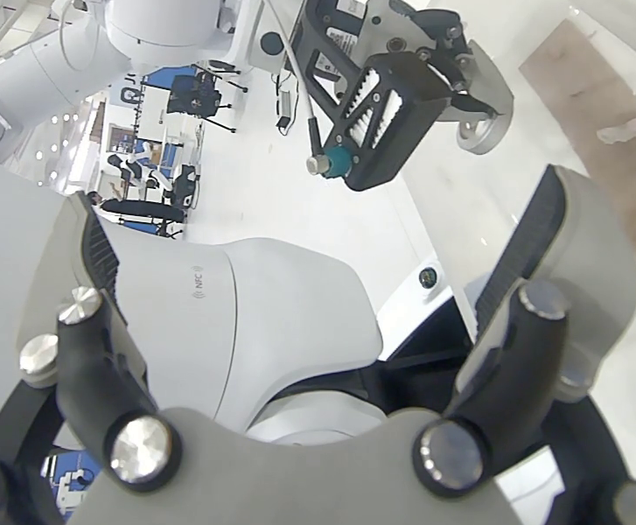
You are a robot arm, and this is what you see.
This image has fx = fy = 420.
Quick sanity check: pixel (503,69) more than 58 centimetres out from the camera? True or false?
False.
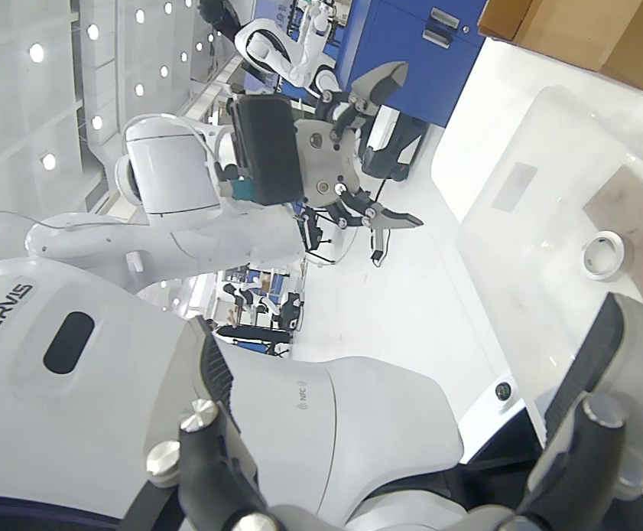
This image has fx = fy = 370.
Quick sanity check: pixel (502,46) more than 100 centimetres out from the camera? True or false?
False.
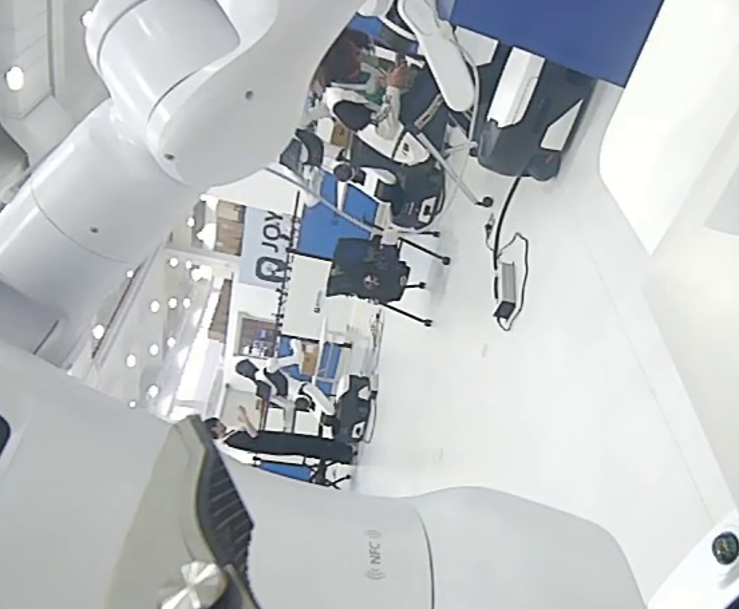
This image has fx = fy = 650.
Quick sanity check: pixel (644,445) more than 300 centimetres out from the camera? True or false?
False.
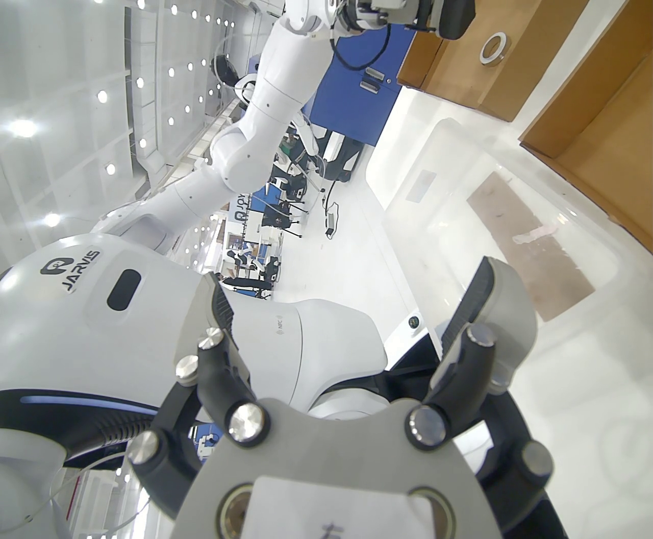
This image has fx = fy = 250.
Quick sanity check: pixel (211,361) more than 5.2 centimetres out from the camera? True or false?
True.
